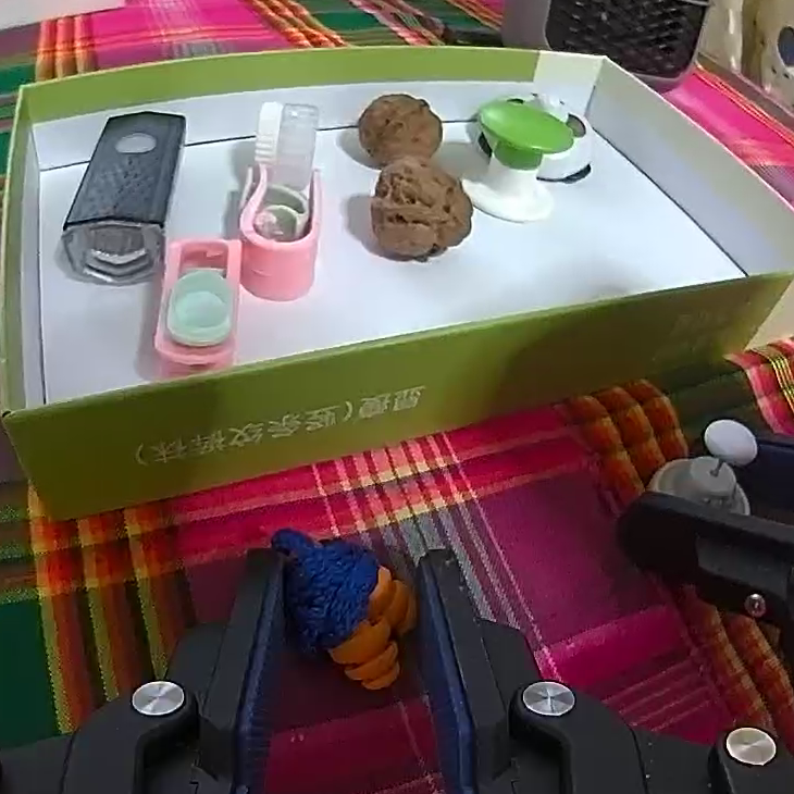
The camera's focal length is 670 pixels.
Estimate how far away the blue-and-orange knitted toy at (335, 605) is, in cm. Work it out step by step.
Physical span: about 2.1 cm
Opposite edges: (308, 653), (367, 550)
Apparent span = sqrt((367 - 308)^2 + (653 - 550)^2) = 119 px
Distance from the camera = focal length * physical span / apparent span = 670 * 2.1 / 119 = 11.8 cm
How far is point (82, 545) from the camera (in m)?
0.128
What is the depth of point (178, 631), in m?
0.120
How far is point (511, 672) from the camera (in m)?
0.086
